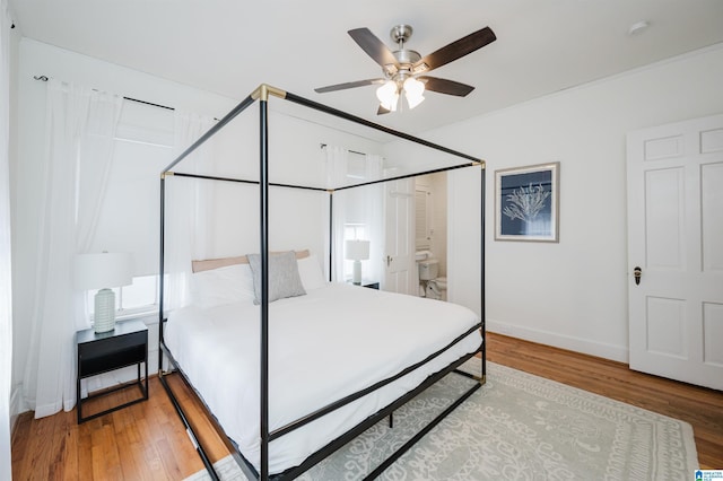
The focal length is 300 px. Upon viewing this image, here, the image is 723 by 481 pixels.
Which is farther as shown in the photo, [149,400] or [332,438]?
[149,400]

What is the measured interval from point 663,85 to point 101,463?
4.96m

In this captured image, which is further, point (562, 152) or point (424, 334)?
point (562, 152)

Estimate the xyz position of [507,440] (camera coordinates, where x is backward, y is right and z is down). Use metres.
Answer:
(-1.83, 0.89, 1.22)

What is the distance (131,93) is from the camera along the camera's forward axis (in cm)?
259

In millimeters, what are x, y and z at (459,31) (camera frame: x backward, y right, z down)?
(-2135, 693, -1486)

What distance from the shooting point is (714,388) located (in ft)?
7.81

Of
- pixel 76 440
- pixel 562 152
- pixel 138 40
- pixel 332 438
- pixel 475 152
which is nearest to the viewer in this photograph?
pixel 332 438

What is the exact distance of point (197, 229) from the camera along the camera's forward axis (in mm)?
2861

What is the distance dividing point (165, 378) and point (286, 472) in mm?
2005

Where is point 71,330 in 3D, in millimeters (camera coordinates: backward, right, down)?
(-2240, -2156, 668)

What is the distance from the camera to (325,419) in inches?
51.4

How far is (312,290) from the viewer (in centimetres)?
313

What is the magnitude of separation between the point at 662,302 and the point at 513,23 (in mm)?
2615

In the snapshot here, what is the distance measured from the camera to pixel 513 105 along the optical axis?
3.49 metres

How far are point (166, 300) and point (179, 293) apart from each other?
112 mm

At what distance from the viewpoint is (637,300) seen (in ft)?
8.93

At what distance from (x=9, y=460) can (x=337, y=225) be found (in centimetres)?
311

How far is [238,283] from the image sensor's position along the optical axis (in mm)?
2688

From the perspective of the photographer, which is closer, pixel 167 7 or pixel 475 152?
pixel 167 7

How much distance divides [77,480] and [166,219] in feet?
5.98

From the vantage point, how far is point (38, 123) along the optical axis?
221cm

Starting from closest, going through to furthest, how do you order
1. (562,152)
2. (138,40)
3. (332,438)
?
(332,438) < (138,40) < (562,152)
